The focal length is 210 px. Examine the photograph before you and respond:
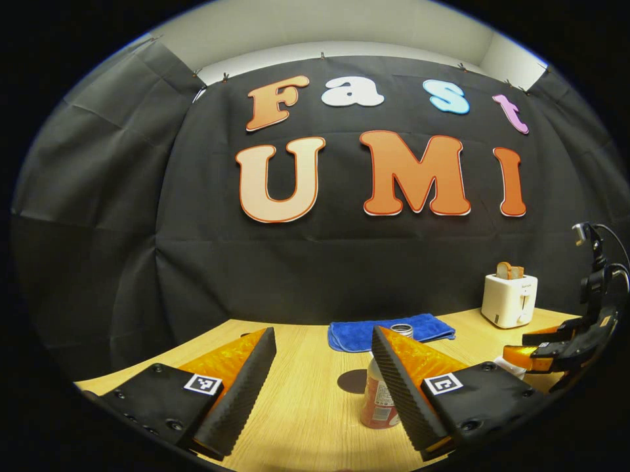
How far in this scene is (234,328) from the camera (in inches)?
21.03

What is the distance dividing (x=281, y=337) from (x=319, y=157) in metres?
0.581

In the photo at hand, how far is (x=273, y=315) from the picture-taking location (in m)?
0.591

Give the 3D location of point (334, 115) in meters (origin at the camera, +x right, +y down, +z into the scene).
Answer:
(0.059, -0.440, 0.569)

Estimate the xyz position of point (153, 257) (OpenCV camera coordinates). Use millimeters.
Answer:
(-530, 75, 537)

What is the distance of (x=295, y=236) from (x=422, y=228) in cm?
36.3

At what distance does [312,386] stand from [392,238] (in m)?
0.458

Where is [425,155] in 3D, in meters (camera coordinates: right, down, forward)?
(0.334, -0.280, 0.531)

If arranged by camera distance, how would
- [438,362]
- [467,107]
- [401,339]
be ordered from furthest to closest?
[467,107] > [401,339] > [438,362]

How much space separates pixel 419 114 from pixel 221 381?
85.7cm

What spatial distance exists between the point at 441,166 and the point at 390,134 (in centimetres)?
19.0

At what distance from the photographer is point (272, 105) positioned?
0.577 m

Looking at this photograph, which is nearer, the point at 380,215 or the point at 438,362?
the point at 438,362

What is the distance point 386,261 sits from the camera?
559 mm

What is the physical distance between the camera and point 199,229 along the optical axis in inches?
22.97

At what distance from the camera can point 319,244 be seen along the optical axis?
0.576 metres

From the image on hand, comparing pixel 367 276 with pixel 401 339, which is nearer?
pixel 401 339

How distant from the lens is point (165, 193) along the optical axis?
0.584 m

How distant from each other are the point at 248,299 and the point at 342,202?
0.427m

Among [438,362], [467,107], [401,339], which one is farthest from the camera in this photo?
[467,107]

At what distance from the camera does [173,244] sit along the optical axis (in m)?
0.572

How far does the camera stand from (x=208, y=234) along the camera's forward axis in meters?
0.584
